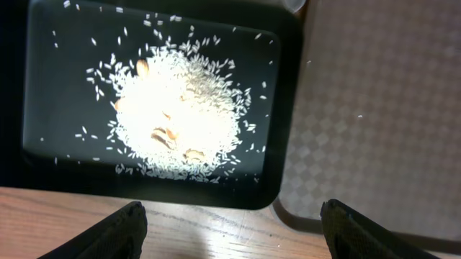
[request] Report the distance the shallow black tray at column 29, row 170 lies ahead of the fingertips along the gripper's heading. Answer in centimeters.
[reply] 11.9cm.
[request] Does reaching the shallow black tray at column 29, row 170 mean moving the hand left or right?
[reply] Left.
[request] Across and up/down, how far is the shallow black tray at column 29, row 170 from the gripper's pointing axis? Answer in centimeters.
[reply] Left by 20.2cm and down by 6.6cm.
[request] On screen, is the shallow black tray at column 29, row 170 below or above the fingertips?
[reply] Above.
